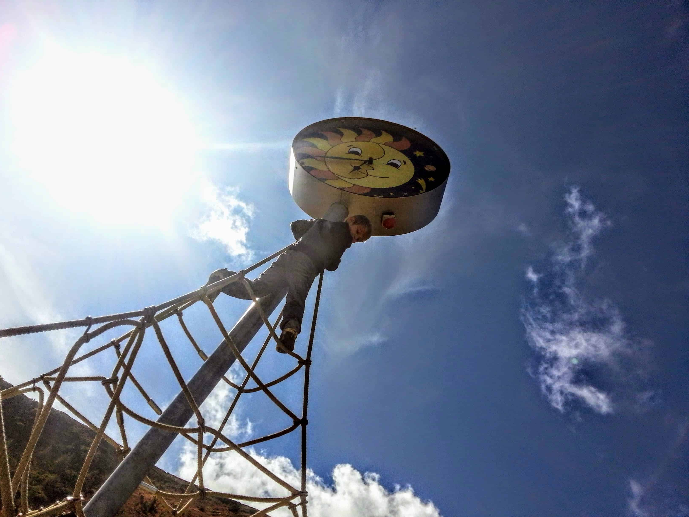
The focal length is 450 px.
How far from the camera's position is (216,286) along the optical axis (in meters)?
4.67

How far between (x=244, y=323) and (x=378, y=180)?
3.86 metres

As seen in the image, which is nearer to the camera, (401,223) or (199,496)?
(199,496)

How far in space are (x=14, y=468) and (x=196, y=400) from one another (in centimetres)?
421

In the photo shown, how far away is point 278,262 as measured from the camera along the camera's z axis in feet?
19.1

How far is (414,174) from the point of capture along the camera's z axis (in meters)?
8.12

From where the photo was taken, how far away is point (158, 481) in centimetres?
828

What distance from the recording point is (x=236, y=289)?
5341mm

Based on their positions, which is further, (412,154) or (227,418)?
(412,154)

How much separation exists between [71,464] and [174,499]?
117 inches

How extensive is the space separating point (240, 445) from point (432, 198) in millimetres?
4987

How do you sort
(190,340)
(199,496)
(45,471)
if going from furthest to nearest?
(45,471)
(190,340)
(199,496)

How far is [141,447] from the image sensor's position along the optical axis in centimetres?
402

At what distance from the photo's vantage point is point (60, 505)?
312 cm

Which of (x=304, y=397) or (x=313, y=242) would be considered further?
(x=313, y=242)

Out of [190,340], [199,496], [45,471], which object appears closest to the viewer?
[199,496]

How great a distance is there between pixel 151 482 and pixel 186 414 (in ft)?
6.39

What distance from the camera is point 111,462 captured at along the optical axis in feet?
30.5

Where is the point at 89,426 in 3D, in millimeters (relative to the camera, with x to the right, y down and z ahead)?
(-2732, 1793, 4836)

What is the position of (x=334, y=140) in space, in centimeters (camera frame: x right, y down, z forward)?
(-19, -225, 856)

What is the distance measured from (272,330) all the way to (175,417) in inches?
48.3

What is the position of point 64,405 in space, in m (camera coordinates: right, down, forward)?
(-2.86, 1.50, 4.61)

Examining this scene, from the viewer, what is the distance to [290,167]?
8131mm
